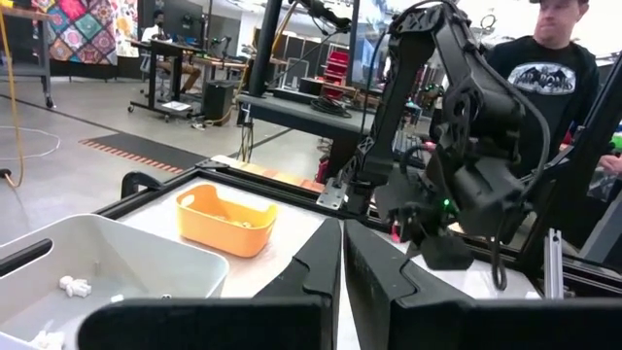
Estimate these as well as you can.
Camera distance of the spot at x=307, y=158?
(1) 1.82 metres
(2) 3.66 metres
2

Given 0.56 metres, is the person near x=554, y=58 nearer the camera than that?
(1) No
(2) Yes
1

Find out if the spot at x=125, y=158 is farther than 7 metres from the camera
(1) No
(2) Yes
1

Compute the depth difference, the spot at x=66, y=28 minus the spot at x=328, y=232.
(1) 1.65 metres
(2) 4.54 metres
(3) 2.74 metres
2

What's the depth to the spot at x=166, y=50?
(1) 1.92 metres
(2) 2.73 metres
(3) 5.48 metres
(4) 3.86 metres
4

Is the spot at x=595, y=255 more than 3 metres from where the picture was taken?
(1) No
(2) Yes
1

